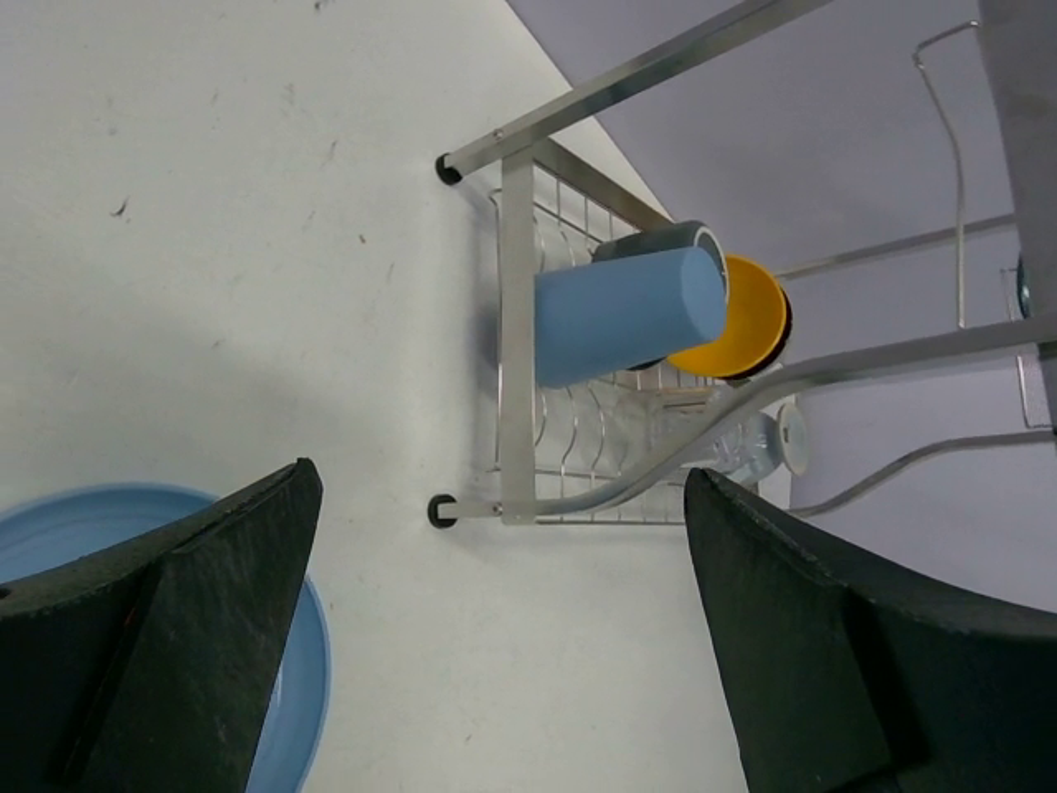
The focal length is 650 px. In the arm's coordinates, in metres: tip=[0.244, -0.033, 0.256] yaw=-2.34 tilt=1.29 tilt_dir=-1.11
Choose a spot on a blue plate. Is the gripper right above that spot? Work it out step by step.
Blue plate: pixel (50, 532)
Where the gripper would land: (140, 514)
Gap right in the image ≈ -0.032 m
Gap up in the image ≈ -0.010 m
Image right, in the arm's axes = (cos(yaw), sin(yaw)) = (cos(-2.34), sin(-2.34)) = (-0.696, -0.718)
Image up, in the arm's axes = (-sin(yaw), cos(yaw)) = (0.718, -0.696)
Move = gap right · image right + gap up · image up = -0.032 · (-0.696, -0.718) + (-0.010) · (0.718, -0.696) = (0.015, 0.030) m
New position = tip + move = (0.244, -0.033) + (0.015, 0.030) = (0.259, -0.003) m
Length of the move = √(0.015² + 0.030²) = 0.034 m
Lined up (within 0.02 m)? 0.034 ≥ 0.02, so no
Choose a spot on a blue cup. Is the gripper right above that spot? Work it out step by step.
Blue cup: pixel (611, 314)
Where the gripper would land: (140, 514)
Gap right in the image ≈ 0.215 m
Gap up in the image ≈ 0.134 m
Image right, in the arm's axes = (cos(yaw), sin(yaw)) = (cos(-2.34), sin(-2.34)) = (-0.696, -0.718)
Image up, in the arm's axes = (-sin(yaw), cos(yaw)) = (0.718, -0.696)
Move = gap right · image right + gap up · image up = 0.215 · (-0.696, -0.718) + 0.134 · (0.718, -0.696) = (-0.053, -0.248) m
New position = tip + move = (0.244, -0.033) + (-0.053, -0.248) = (0.191, -0.281) m
Length of the move = √((-0.053)² + (-0.248)²) = 0.254 m
Lined up (within 0.02 m)? 0.254 ≥ 0.02, so no
